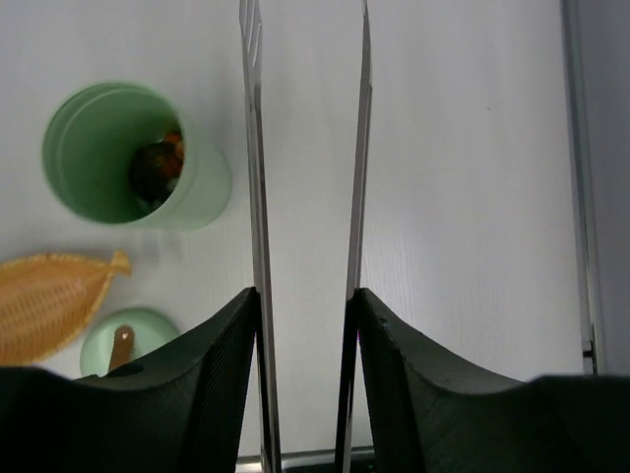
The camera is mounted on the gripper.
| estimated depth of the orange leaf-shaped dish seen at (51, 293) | 0.41 meters |
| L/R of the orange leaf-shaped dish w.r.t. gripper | left |
